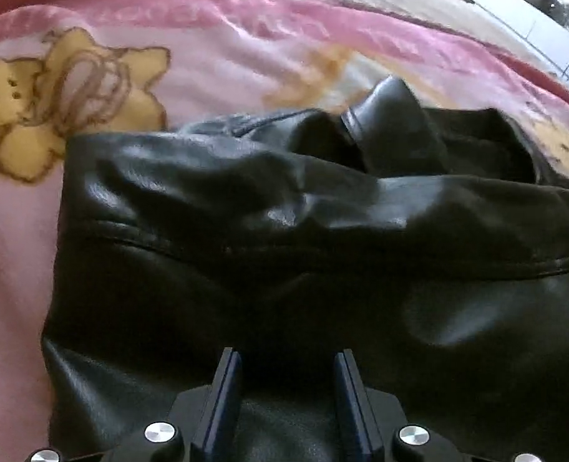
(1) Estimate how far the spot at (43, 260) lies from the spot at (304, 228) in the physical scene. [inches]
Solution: Roughly 4.6 inches in a straight line.
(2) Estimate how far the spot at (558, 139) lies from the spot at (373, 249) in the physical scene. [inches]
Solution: Roughly 16.8 inches in a straight line.
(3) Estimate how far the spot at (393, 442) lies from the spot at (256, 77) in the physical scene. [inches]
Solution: Roughly 11.0 inches in a straight line.
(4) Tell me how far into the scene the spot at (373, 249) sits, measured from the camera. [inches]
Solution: The spot at (373, 249) sits about 5.1 inches away.
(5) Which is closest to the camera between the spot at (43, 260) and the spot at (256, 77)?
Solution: Going with the spot at (43, 260).
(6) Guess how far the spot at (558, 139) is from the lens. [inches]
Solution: Looks like 15.2 inches.
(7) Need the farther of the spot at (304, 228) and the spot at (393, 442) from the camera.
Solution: The spot at (304, 228) is the farther one.
